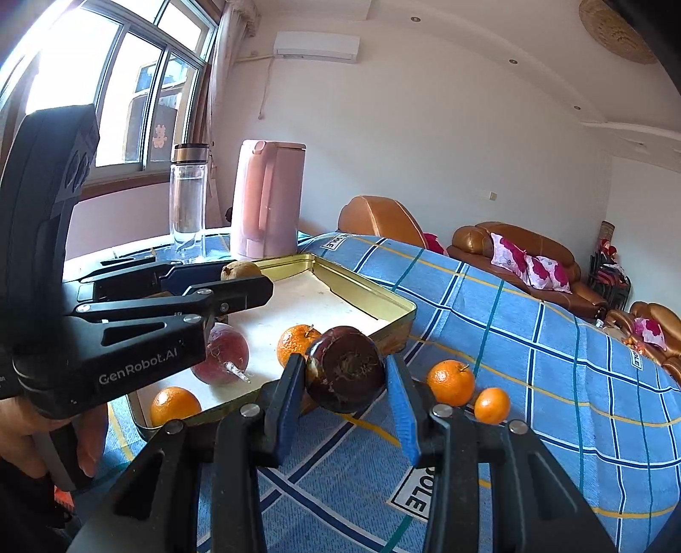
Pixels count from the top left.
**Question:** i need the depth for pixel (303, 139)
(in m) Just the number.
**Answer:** 2.136

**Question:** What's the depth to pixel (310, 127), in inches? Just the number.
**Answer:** 82.0

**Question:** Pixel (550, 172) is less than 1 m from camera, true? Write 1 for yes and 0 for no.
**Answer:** 0

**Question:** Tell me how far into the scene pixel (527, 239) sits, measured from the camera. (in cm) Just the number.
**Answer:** 233.1

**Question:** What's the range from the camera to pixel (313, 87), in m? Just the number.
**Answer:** 1.888

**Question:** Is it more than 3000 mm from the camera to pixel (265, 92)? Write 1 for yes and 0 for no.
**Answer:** 0

